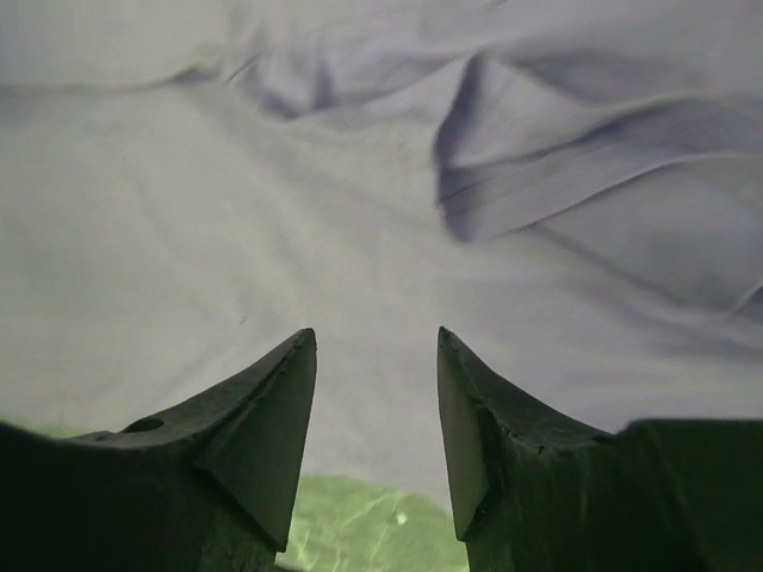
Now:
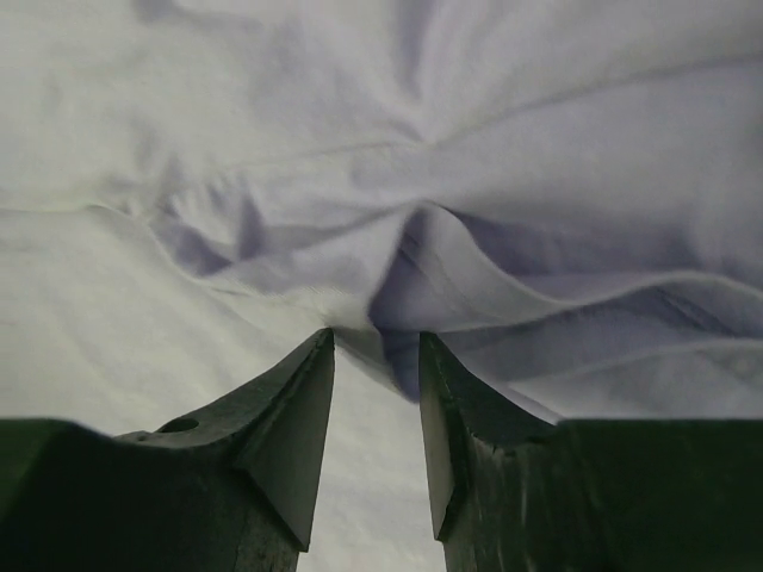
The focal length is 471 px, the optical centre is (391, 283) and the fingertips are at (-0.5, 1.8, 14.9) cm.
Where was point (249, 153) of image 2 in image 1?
[329, 17]
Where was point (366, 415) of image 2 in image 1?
[411, 272]
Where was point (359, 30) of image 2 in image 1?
out of view
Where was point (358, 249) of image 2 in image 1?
[421, 97]
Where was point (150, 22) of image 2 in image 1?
out of view
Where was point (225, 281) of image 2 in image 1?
[305, 125]
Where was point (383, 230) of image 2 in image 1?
[446, 75]
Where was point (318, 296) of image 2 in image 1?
[391, 130]
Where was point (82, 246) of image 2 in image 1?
[171, 118]
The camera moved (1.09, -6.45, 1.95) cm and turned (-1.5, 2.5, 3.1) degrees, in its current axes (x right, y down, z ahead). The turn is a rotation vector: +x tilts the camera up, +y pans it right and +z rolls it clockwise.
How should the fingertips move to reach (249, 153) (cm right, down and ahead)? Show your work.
Match in image 1: (329, 17)
Lens distortion: small
With the camera's turn undone = (329, 17) rotated by (1.5, -2.5, -3.1) degrees = (292, 3)
Shift in y = 3 - 153 = -150 px
Pixels from centre = 3 - 283 = -280 px
Depth = (focal length · move down - pixels from centre · move ahead) / shift = (471 · (-6.45) - (-280) · 1.95) / (-150) = (-3037.95 - (-546)) / (-150) = -2491.95 / (-150) = 16.6 cm
Right of the camera = (x - centre x) · depth / focal length = (249 - 391) · 16.6 / 471 = -5.0 cm
Down from the camera = (y - centre y) · depth / focal length = (153 - 283) · 16.6 / 471 = -4.6 cm
From the fingertips = (right, down, depth) - fingertips = (-5.0, -4.6, 16.6) - (-0.5, 1.8, 14.9) = (-4.5, -6.4, 1.7) cm
Between the fingers? no
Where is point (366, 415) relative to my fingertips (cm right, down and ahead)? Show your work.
Match in image 1: (411, 272)
Lens distortion: small
With the camera's turn undone = (411, 272) rotated by (1.5, -2.5, -3.1) degrees = (389, 259)
Shift in y = 259 - 415 = -156 px
Pixels from centre = 259 - 283 = -24 px
Depth = (focal length · move down - pixels from centre · move ahead) / shift = (471 · (-6.45) - (-24) · 1.95) / (-156) = (-3037.95 - (-46.8)) / (-156) = -2991.15 / (-156) = 19.2 cm
Right of the camera = (x - centre x) · depth / focal length = (366 - 391) · 19.2 / 471 = -1.0 cm
Down from the camera = (y - centre y) · depth / focal length = (415 - 283) · 19.2 / 471 = 5.4 cm
From the fingertips = (right, down, depth) - fingertips = (-1.0, 5.4, 19.2) - (-0.5, 1.8, 14.9) = (-0.5, 3.6, 4.3) cm
Between the fingers? no
